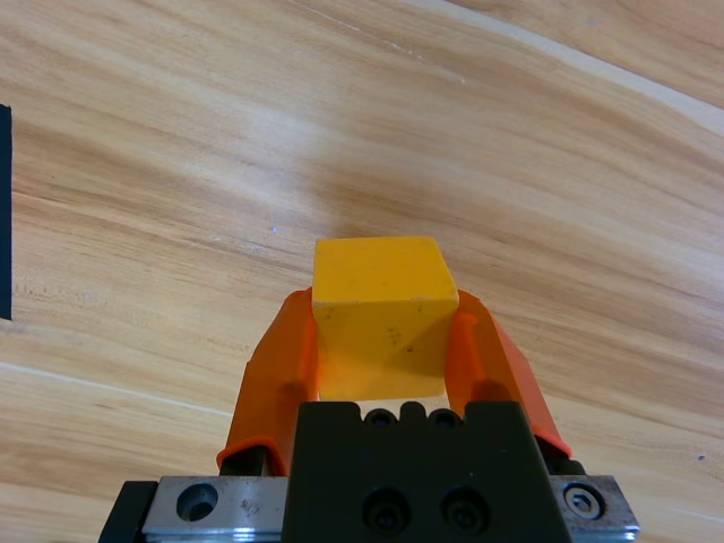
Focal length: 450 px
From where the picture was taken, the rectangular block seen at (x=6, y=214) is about 19.2 centimetres away.
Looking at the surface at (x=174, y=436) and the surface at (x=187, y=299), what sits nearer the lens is the surface at (x=187, y=299).
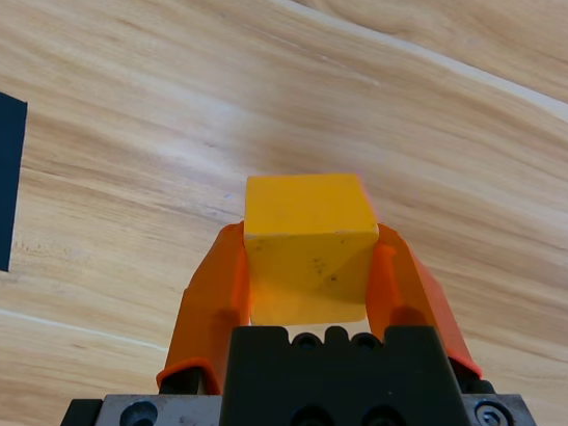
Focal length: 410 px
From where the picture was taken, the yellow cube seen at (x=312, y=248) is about 12.6 centimetres away.
